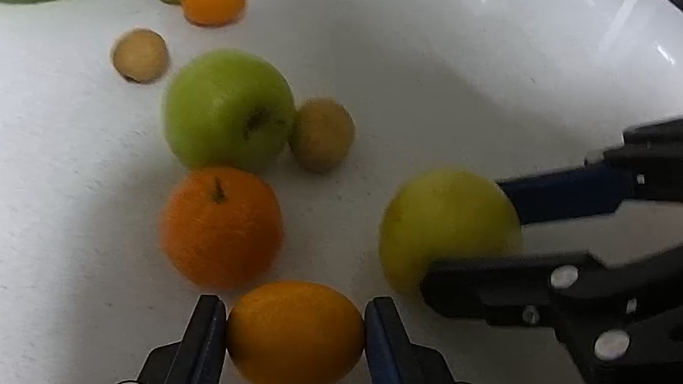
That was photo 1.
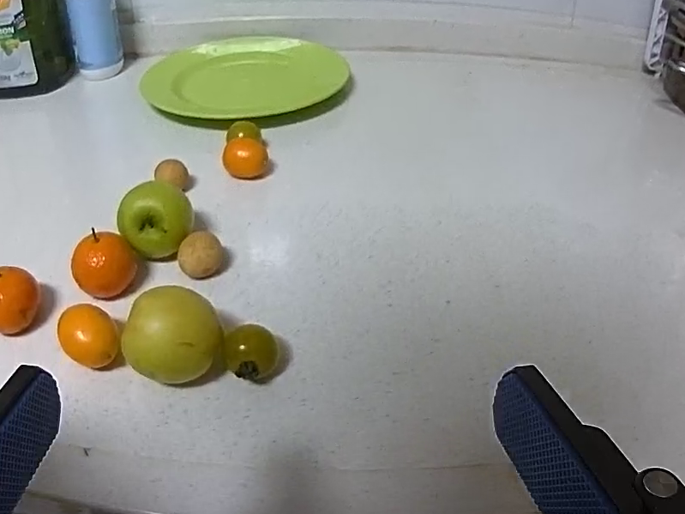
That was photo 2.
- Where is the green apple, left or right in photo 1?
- left
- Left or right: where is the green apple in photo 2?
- left
